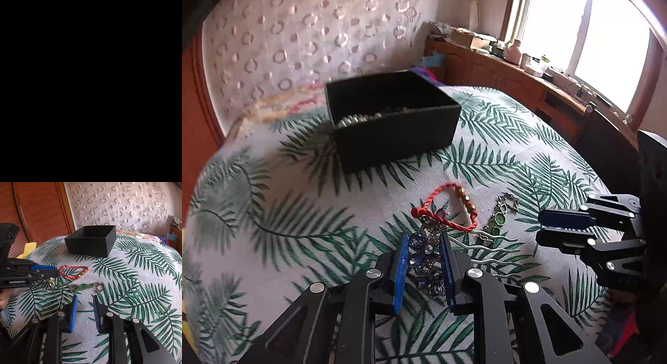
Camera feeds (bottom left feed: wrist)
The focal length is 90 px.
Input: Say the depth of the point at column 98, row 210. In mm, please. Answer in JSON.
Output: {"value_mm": 1640}
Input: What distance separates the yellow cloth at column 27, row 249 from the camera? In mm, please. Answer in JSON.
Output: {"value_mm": 524}
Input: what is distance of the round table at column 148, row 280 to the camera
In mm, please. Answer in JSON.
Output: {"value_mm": 147}
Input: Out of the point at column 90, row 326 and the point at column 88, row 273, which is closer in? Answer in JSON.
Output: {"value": "point at column 90, row 326"}
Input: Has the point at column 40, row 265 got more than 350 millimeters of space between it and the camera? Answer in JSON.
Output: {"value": false}
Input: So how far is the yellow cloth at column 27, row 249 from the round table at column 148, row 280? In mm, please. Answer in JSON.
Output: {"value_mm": 745}
